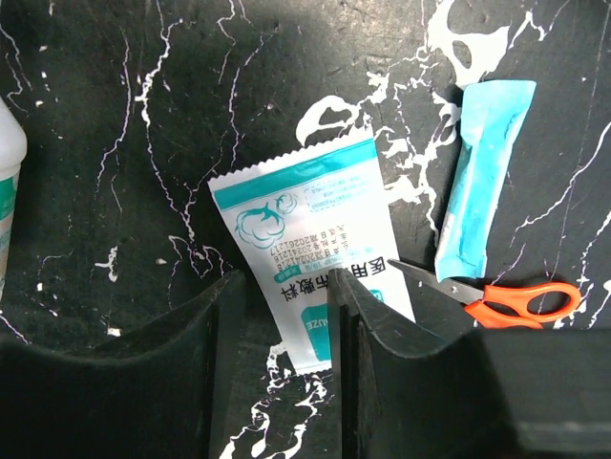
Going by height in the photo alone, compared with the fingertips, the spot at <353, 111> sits higher.
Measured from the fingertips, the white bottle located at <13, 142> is 96 millimetres away.
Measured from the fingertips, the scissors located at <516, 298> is 101 millimetres away.
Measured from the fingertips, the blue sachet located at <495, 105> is 96 millimetres away.
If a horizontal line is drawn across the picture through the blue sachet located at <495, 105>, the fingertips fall below it.
